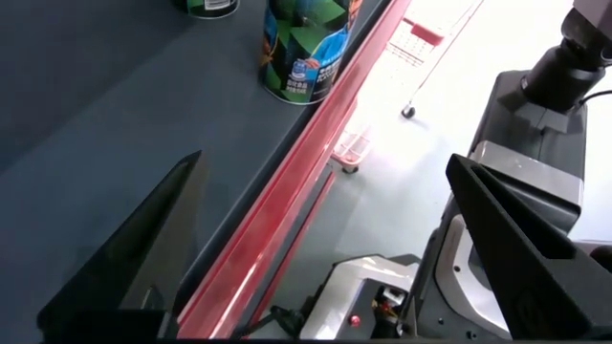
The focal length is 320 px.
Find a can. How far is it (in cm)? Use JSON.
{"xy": [307, 24], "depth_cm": 21.6}
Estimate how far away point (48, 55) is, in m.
0.253
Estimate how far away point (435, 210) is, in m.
1.417
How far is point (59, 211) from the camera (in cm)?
19.5
